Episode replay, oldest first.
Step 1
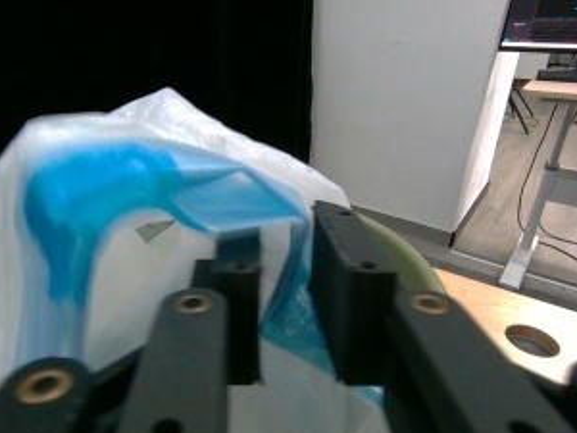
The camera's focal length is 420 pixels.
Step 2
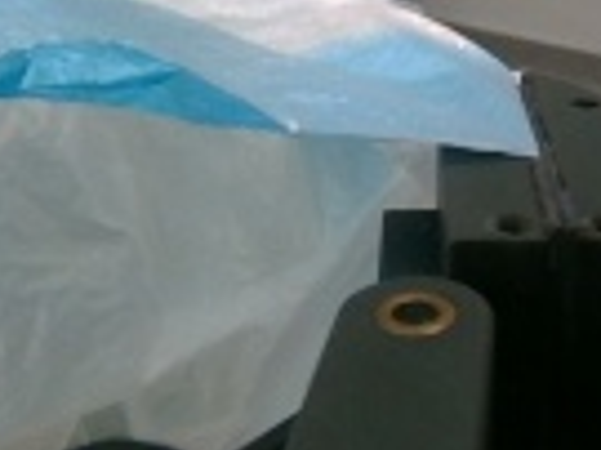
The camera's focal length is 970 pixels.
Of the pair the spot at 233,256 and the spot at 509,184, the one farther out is the spot at 233,256.
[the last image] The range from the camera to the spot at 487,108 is 0.4 ft.
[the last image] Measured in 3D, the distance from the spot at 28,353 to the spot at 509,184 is 0.4 ft.
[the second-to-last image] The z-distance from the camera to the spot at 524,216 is 7.2 ft.
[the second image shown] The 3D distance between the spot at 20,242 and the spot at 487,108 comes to 0.3 ft.
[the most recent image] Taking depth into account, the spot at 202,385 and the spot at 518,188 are 0.3 ft apart.
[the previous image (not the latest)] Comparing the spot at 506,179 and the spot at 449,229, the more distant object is the spot at 506,179.
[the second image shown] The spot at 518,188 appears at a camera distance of 0.3 ft.
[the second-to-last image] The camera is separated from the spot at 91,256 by 0.3 ft.
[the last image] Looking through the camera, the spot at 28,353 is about 0.6 ft away.
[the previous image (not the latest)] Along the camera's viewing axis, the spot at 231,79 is 5.2 ft out.
